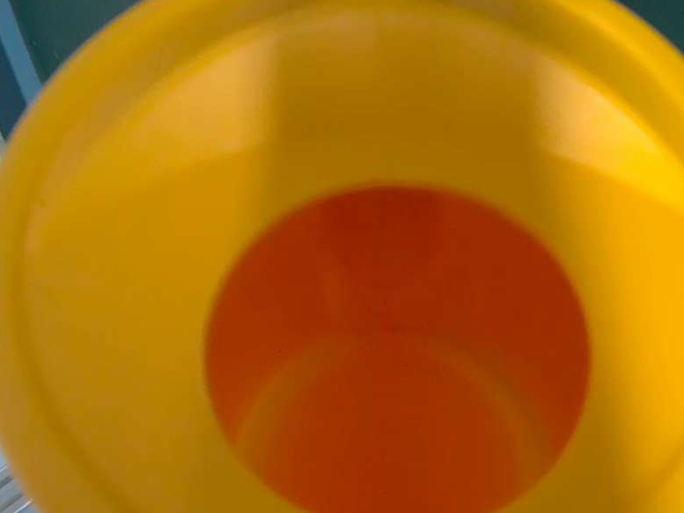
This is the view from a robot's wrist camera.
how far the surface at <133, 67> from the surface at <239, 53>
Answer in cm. Just about 1.1 centimeters.
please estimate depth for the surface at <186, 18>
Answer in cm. Its depth is about 7.3 centimeters.
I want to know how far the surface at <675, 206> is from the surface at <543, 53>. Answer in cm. Approximately 2.2 centimeters.
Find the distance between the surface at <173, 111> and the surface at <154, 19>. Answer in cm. ~0.9 centimeters
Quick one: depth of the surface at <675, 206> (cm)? About 6.3 centimeters.
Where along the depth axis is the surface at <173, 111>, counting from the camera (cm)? 7.2 centimeters from the camera.
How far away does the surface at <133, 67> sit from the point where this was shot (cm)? 7.2 centimeters, roughly.
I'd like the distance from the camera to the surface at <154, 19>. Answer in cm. About 7.3 centimeters.
